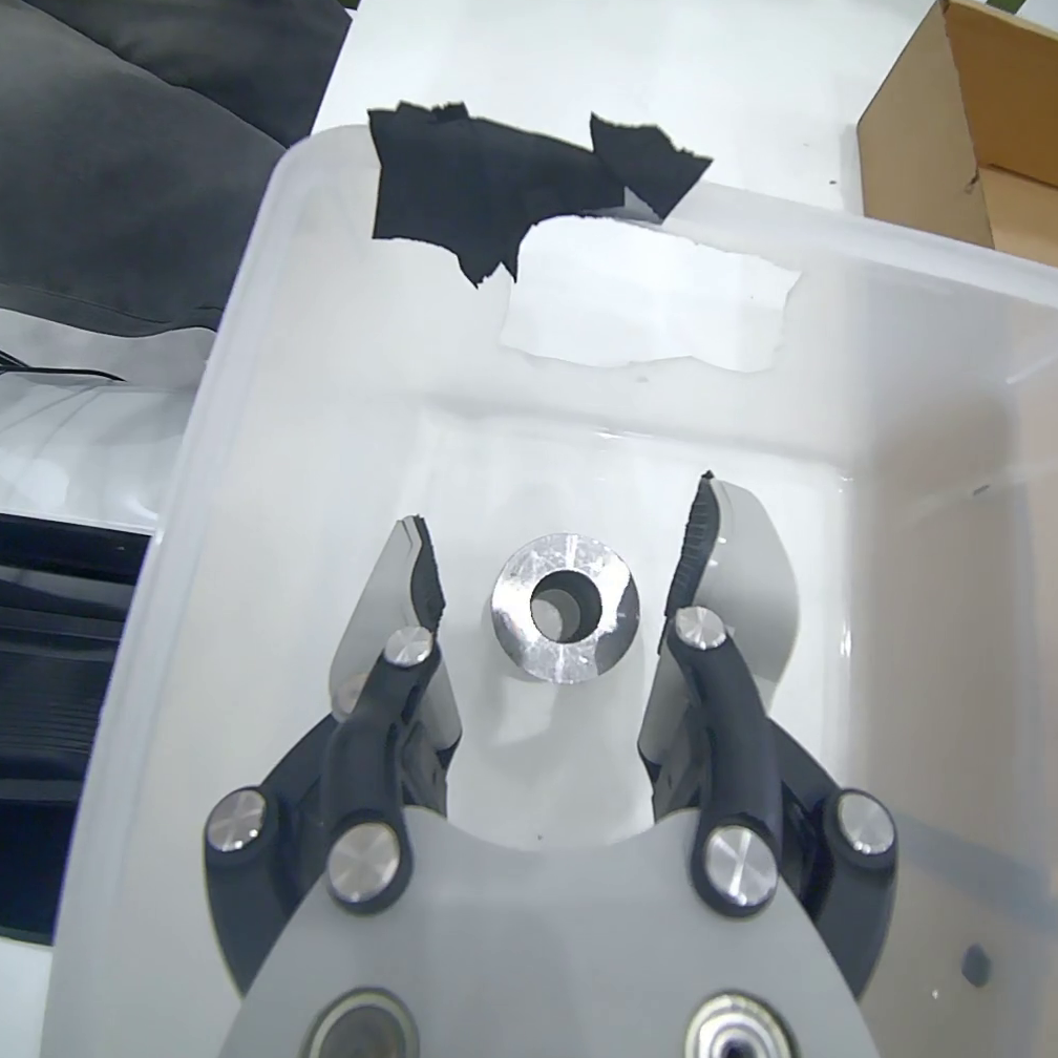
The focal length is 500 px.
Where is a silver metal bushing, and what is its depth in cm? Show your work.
Location: (566, 597)
Edge pixels: (512, 555), (617, 660)
Size in pixels = √((617 - 512)² + (660 - 555)²) = 148 px
Actual size ≈ 3.8 cm
Depth = focal length × actual size / size in pixels = 500 × 3.8 / 148 = 12.8 cm
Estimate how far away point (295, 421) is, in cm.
11.5
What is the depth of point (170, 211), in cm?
33.3
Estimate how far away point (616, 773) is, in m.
0.168
